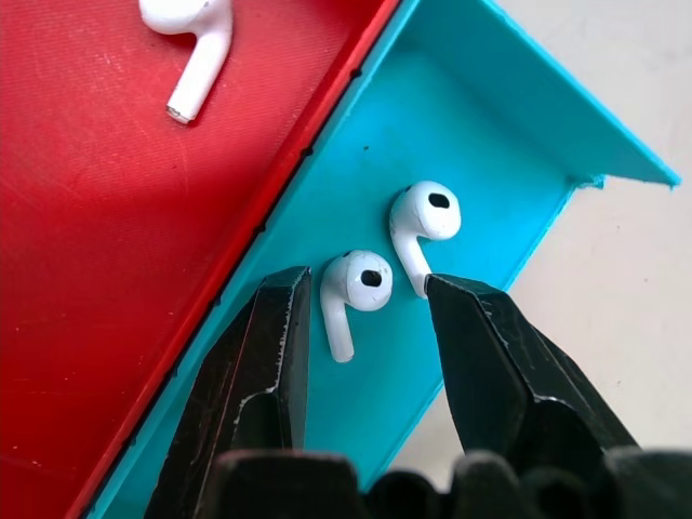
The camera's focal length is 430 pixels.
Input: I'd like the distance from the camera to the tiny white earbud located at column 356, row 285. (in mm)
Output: It's about 104 mm away.
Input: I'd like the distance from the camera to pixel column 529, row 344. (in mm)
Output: It's about 69 mm away.
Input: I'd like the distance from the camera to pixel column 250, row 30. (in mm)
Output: It's about 97 mm away.
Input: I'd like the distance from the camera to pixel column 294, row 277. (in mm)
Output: It's about 102 mm away.
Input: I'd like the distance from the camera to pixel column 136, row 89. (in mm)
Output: It's about 95 mm away.
